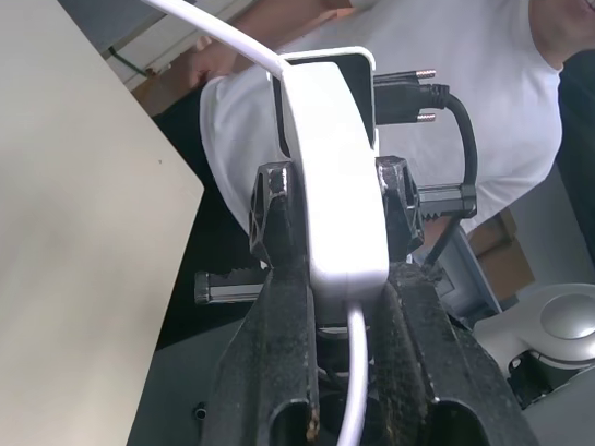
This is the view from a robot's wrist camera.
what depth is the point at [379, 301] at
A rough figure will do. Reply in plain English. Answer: The camera sees the point at [379, 301] at a depth of 3 inches.
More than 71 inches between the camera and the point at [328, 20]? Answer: no
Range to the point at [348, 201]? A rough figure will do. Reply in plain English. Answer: The range from the camera to the point at [348, 201] is 3 inches.
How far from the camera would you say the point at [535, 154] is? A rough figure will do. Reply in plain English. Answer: Along the camera's viewing axis, the point at [535, 154] is 28 inches out.
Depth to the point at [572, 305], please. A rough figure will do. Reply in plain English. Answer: The estimated depth of the point at [572, 305] from the camera is 12 inches.
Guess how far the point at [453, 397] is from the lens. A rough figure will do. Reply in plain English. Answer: The camera is separated from the point at [453, 397] by 2 inches.
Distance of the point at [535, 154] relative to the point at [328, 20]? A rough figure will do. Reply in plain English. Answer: The actual distance between the point at [328, 20] and the point at [535, 154] is close to 17 inches.
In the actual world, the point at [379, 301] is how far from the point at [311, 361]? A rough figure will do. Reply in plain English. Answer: The estimated distance from the point at [311, 361] to the point at [379, 301] is 1 inch.
